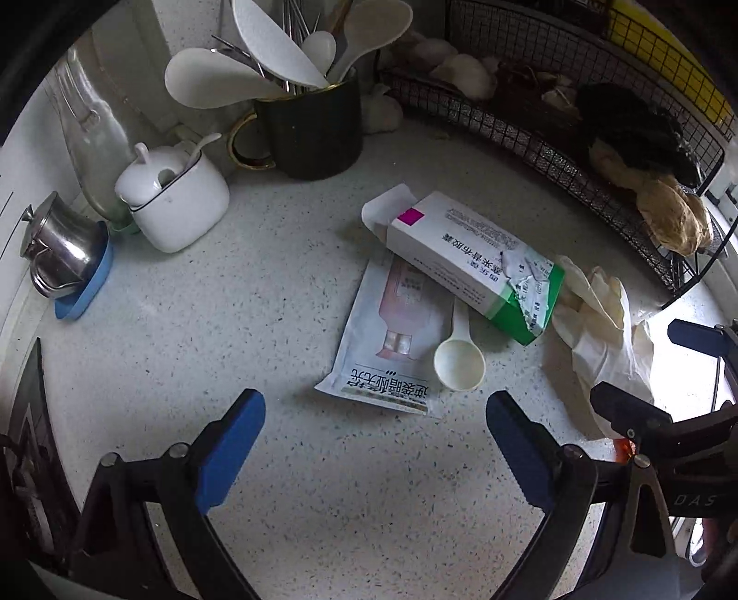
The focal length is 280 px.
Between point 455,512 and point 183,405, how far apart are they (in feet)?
0.568

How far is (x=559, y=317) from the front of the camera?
0.515 ft

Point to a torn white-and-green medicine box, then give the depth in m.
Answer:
(471,259), 0.153 m

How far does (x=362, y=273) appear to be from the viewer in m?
0.176

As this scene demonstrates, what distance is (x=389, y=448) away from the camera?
132 mm

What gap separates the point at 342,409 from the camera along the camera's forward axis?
14.2cm

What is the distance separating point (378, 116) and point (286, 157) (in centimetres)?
10.2

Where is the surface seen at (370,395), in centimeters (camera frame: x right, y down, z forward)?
(-0.1, 4.5, 13.9)

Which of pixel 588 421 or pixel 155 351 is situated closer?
pixel 588 421

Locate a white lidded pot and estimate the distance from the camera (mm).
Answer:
(180,203), 160 mm

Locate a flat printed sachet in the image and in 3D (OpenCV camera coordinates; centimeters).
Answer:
(392,337), at (1.1, 1.7, 15.6)

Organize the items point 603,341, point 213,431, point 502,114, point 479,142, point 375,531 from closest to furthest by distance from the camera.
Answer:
point 213,431, point 375,531, point 603,341, point 502,114, point 479,142

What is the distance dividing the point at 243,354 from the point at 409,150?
0.216 metres

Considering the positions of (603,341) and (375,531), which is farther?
(603,341)

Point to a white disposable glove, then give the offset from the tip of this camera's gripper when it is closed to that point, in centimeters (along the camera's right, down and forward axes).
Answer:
(600, 323), offset (16.3, -2.3, 2.2)

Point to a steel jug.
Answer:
[60, 249]

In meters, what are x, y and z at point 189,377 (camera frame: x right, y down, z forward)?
(-0.118, 0.045, 0.151)

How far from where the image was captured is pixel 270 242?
0.190m

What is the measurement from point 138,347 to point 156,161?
0.144 meters

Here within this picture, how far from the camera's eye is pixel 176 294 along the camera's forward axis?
0.177 meters

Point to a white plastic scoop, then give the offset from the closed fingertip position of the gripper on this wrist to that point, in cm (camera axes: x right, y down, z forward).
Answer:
(459, 365), offset (4.7, -0.4, 1.4)

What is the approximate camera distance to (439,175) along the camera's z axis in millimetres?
212

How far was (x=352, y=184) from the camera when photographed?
21.0 centimetres
